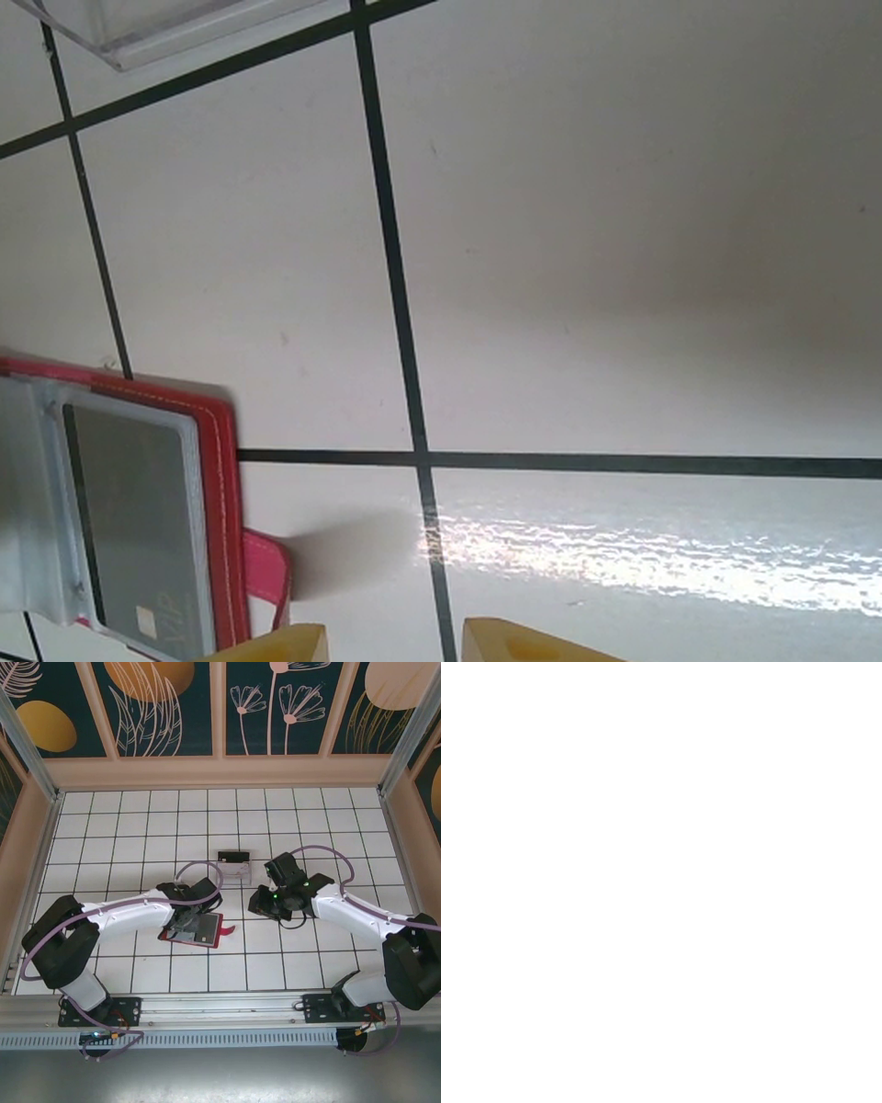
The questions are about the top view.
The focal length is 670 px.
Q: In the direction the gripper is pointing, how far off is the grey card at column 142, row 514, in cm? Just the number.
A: 10.8
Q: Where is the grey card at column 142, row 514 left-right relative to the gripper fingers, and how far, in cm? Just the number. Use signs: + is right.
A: -7.9
